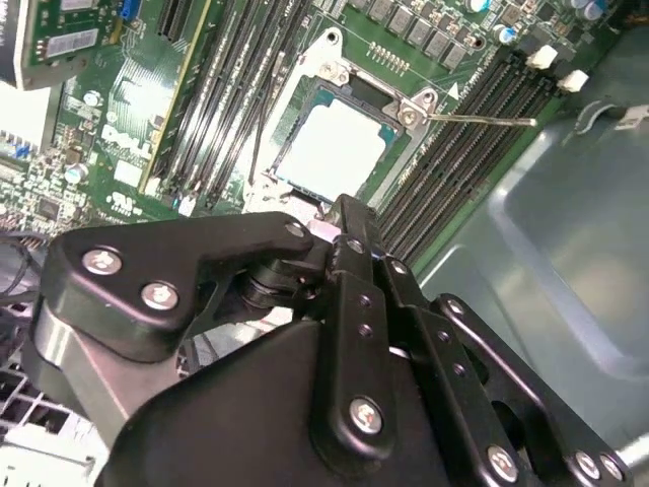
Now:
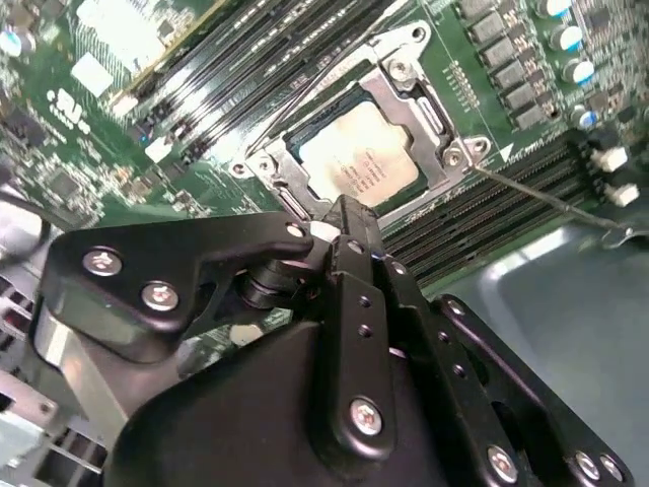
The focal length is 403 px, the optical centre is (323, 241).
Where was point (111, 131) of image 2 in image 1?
[154, 206]
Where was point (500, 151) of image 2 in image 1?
[448, 93]
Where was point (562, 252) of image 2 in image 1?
[550, 153]
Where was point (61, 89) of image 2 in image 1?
[114, 192]
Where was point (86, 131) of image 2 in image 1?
[140, 213]
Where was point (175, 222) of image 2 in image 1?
on the gripper
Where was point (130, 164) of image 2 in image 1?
hidden
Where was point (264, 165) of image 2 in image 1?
[266, 186]
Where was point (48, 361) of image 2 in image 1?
on the gripper
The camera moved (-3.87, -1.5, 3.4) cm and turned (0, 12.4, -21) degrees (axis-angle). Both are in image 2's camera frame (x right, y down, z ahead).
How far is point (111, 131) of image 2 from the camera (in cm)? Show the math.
Match in image 1: (154, 206)
Lens distortion: small
Corrected for the turn = (154, 206) rotated by (0, -12.4, 21) degrees = (70, 119)
Disparity in x = 70 − 111 = -41 px
Pixels from centre = 70 − 323 = -253 px
Depth = (focal length × move right − pixels from centre × move ahead) / disparity = (403 × (-3.87) − (-253) × 3.4) / (-41) = (-1559.61 − (-860.2)) / (-41) = -699.41 / (-41) = 17.1 cm
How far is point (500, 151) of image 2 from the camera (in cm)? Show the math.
Match in image 1: (448, 93)
Lens distortion: small
Corrected for the turn = (448, 93) rotated by (0, -12.4, 21) degrees = (400, 137)
Disparity in x = 400 − 500 = -100 px
Pixels from centre = 400 − 323 = 77 px
Depth = (focal length × move right − pixels from centre × move ahead) / disparity = (403 × (-3.87) − 77 × 3.4) / (-100) = (-1559.61 − 261.8) / (-100) = -1821.41 / (-100) = 18.2 cm
